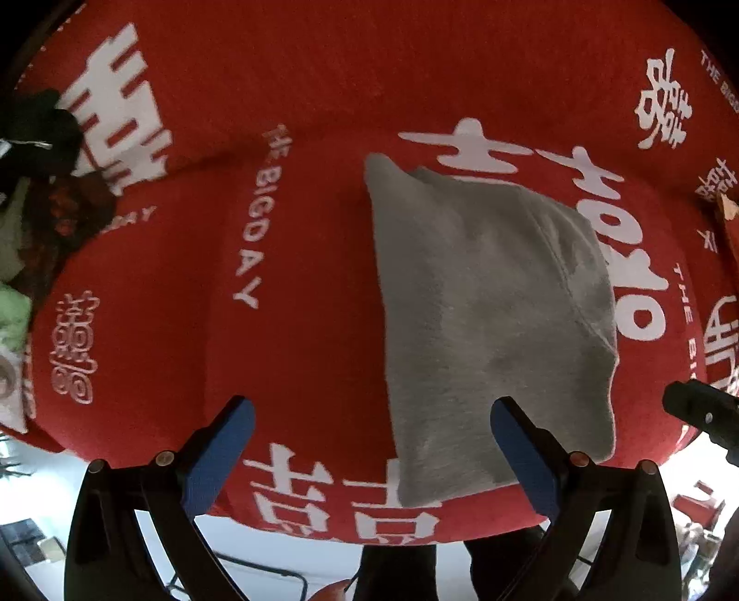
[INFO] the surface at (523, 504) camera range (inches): 8.6
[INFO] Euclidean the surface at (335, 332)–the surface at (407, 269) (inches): 3.7
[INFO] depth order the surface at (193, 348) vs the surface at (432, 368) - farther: surface at (193, 348)
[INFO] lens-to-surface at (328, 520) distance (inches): 9.5
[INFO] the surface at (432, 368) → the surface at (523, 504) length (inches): 7.8
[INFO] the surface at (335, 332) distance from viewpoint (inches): 10.5
